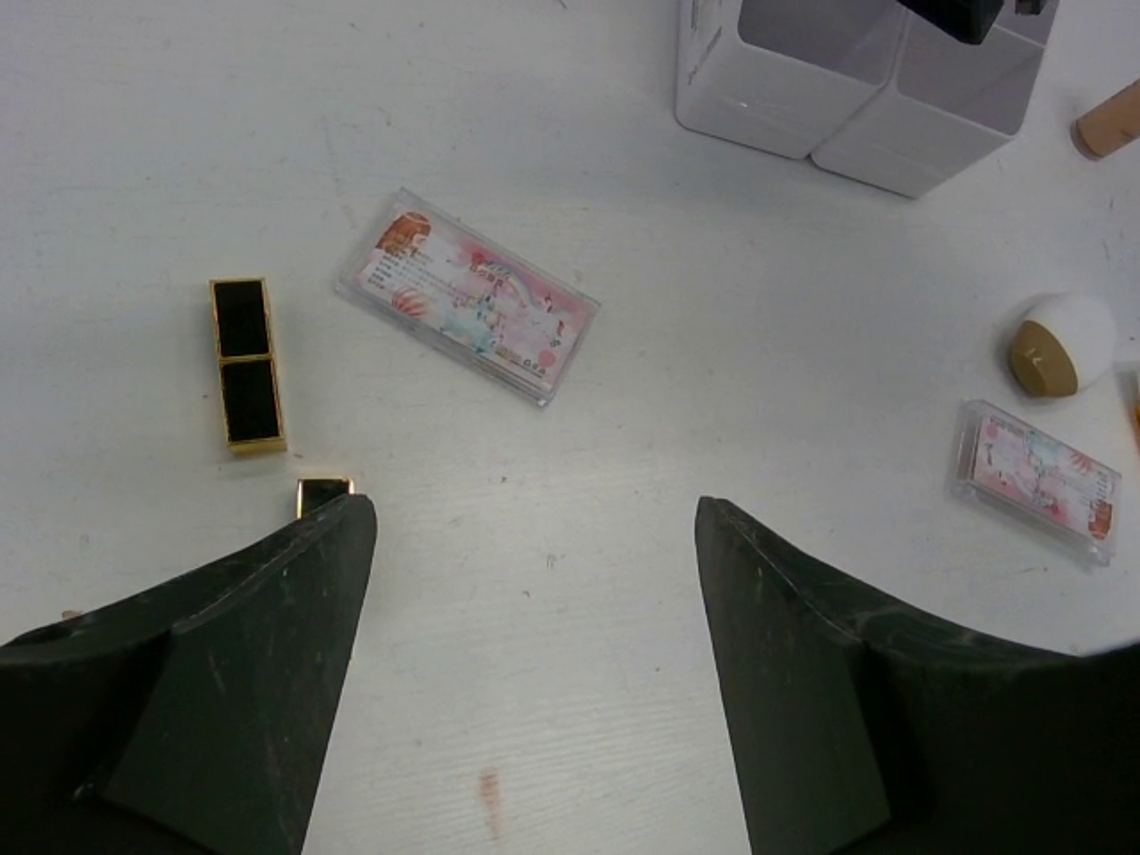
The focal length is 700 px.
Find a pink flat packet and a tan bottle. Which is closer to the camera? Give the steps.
Pink flat packet: pixel (478, 319), depth ≈ 34.0 cm
Tan bottle: pixel (1108, 120), depth ≈ 50.7 cm
Comparison: 34.0 < 50.7
Closer: pink flat packet
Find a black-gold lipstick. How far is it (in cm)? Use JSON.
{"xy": [246, 362], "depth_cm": 29.6}
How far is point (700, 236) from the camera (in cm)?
40.6
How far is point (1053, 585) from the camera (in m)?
0.423
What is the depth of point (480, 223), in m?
0.367
